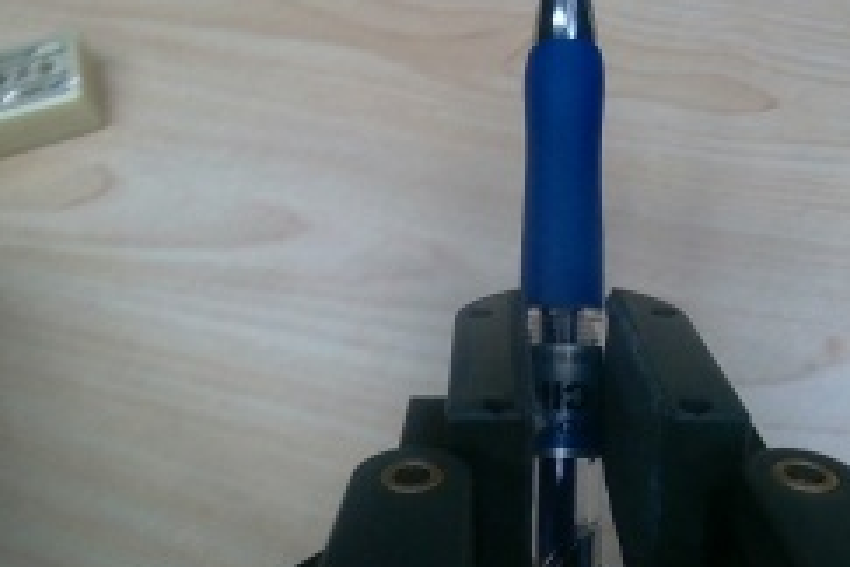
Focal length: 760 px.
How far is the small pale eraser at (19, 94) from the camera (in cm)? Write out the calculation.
True span ≈ 2.3 cm
Edges: (9, 52), (33, 146)
Apparent span = sqrt((33 - 9)^2 + (146 - 52)^2) = 97 px
Depth = focal length * true span / apparent span = 760 * 2.3 / 97 = 18.0 cm
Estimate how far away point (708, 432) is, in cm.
7.6
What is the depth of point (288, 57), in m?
0.192
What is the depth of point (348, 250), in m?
0.168
